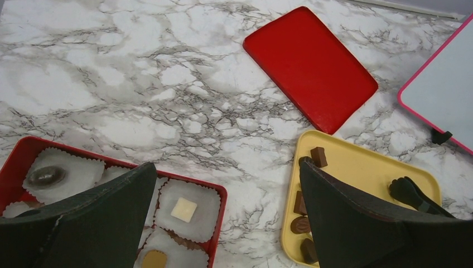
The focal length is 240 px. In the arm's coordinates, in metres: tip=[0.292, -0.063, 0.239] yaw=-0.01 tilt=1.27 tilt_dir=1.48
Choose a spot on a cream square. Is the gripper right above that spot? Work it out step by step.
Cream square: at (183, 211)
Going straight down, the gripper lands at: (195, 205)
Gap right in the image ≈ -0.015 m
Gap up in the image ≈ -0.008 m
Image right, in the arm's axes = (cos(yaw), sin(yaw)) = (cos(-0.01), sin(-0.01)) = (1.000, -0.010)
Image up, in the arm's axes = (-sin(yaw), cos(yaw)) = (0.010, 1.000)
Move = gap right * image right + gap up * image up = -0.015 * (1.000, -0.010) + (-0.008) * (0.010, 1.000) = (-0.015, -0.008) m
Goal = tip + move = (0.292, -0.063) + (-0.015, -0.008) = (0.277, -0.071) m
Distance to move = sqrt((-0.015)^2 + (-0.008)^2) = 0.017 m
Lined up (within 0.02 m)? 0.017 < 0.02, so yes
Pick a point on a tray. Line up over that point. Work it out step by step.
Tray: at (319, 75)
Going straight down, the gripper lands at: (195, 205)
Gap right in the image ≈ 0.236 m
Gap up in the image ≈ 0.263 m
Image right, in the arm's axes = (cos(yaw), sin(yaw)) = (cos(-0.01), sin(-0.01)) = (1.000, -0.010)
Image up, in the arm's axes = (-sin(yaw), cos(yaw)) = (0.010, 1.000)
Move = gap right * image right + gap up * image up = 0.236 * (1.000, -0.010) + 0.263 * (0.010, 1.000) = (0.239, 0.261) m
Goal = tip + move = (0.292, -0.063) + (0.239, 0.261) = (0.531, 0.198) m
Distance to move = sqrt(0.239^2 + 0.261^2) = 0.354 m
Lined up before the move (within 0.02 m)? 0.354 >= 0.02, so no
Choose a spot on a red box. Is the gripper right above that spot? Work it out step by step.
Red box: at (30, 145)
Going straight down, the gripper lands at: (195, 205)
Gap right in the image ≈ -0.200 m
Gap up in the image ≈ 0.061 m
Image right, in the arm's axes = (cos(yaw), sin(yaw)) = (cos(-0.01), sin(-0.01)) = (1.000, -0.010)
Image up, in the arm's axes = (-sin(yaw), cos(yaw)) = (0.010, 1.000)
Move = gap right * image right + gap up * image up = -0.200 * (1.000, -0.010) + 0.061 * (0.010, 1.000) = (-0.199, 0.063) m
Goal = tip + move = (0.292, -0.063) + (-0.199, 0.063) = (0.093, 0.000) m
Distance to move = sqrt((-0.199)^2 + 0.063^2) = 0.209 m
Lined up (within 0.02 m)? 0.209 >= 0.02, so no
